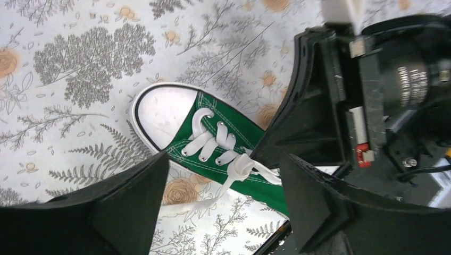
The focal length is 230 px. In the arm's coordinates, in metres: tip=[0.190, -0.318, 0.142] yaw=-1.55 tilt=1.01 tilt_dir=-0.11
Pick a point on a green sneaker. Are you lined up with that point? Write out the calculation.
Green sneaker: pixel (186, 124)
Going straight down, the gripper lands at: (207, 158)
Gap right in the picture ≈ -0.020 m
Gap up in the picture ≈ 0.034 m
Picture right, in the arm's axes = (cos(yaw), sin(yaw)) = (cos(-1.55), sin(-1.55)) = (0.021, -1.000)
Picture up, in the arm's axes = (-sin(yaw), cos(yaw)) = (1.000, 0.021)
Move = gap right × picture right + gap up × picture up = -0.020 × (0.021, -1.000) + 0.034 × (1.000, 0.021) = (0.034, 0.021) m
New position = tip + move = (0.190, -0.318) + (0.034, 0.021) = (0.224, -0.297) m
Distance to move = √(0.034² + 0.021²) = 0.040 m
Lined up (within 0.02 m)? 0.040 ≥ 0.02, so no
